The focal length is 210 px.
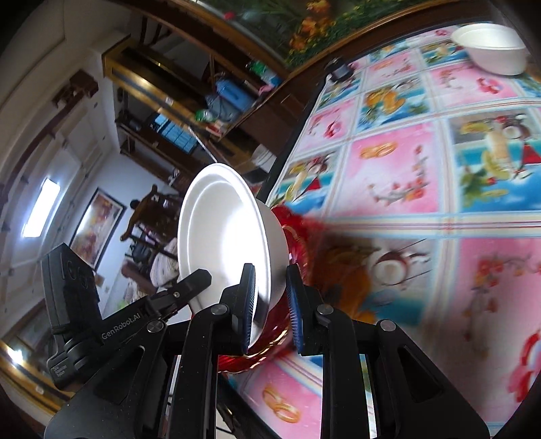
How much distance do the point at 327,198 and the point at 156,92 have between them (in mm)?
2233

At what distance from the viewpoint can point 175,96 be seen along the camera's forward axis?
1676mm

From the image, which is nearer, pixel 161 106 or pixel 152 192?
pixel 152 192

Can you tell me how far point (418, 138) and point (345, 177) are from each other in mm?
105

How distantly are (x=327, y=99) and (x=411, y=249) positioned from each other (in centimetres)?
42.3

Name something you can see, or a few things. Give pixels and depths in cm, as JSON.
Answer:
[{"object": "bowl", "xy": [230, 233], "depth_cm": 17.4}]

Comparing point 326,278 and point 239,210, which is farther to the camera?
point 326,278

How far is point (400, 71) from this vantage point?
24.8cm

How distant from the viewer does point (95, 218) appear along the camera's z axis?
3.448 meters

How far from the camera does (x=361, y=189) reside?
0.686 ft

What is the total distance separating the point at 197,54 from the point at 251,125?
1196 millimetres

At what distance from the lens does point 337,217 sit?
0.714ft

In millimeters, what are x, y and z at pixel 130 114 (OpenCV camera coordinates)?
(-2478, -1918, 2790)

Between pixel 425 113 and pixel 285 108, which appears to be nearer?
pixel 425 113

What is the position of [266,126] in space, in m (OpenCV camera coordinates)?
(-0.011, -0.726, 1.494)

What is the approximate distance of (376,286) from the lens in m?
0.143

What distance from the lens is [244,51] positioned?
113.6 cm

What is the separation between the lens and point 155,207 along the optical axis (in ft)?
3.856
